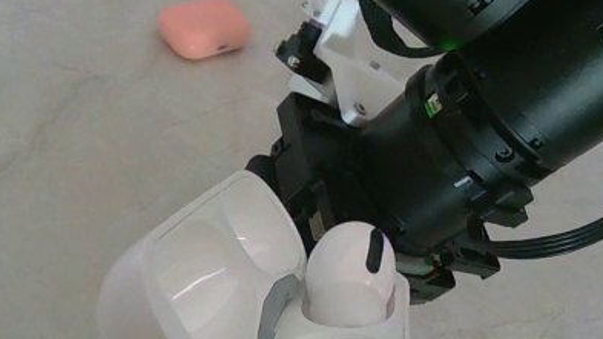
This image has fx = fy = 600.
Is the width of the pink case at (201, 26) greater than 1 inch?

yes

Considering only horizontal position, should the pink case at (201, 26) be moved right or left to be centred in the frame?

right

